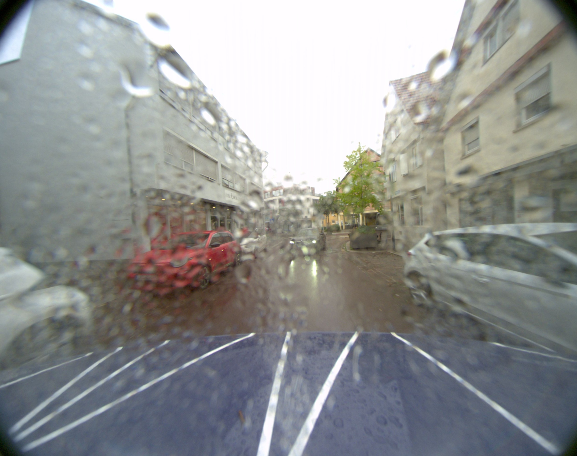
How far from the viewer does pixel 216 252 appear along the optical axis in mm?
6077

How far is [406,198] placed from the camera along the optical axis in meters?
14.5

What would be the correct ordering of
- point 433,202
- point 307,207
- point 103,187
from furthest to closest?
point 307,207
point 433,202
point 103,187

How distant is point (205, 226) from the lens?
43.0 ft

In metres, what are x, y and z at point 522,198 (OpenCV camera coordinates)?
(7.04, -0.97, 6.12)

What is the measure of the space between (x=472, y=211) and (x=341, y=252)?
656 centimetres

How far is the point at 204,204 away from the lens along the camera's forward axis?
12341mm

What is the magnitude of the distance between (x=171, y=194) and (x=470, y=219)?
13.4 meters

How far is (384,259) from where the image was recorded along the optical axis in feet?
30.1

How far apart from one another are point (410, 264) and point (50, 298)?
5277mm

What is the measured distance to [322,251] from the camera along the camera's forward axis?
13.4 metres

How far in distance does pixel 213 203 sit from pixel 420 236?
13.0m

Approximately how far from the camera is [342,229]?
137ft

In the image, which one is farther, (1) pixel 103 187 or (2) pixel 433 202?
(2) pixel 433 202

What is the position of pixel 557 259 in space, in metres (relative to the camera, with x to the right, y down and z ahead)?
(2.58, 0.28, 1.95)

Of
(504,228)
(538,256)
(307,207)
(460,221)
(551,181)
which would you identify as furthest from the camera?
(307,207)

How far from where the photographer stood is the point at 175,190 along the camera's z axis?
8908 mm

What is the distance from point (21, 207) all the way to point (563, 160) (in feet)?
61.2

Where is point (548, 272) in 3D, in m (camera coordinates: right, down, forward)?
(2.61, 0.43, 2.04)

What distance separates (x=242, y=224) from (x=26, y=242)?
41.4 ft

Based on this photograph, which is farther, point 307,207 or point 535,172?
point 307,207

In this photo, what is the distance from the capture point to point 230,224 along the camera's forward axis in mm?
16673

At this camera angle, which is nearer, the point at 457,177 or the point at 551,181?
the point at 551,181
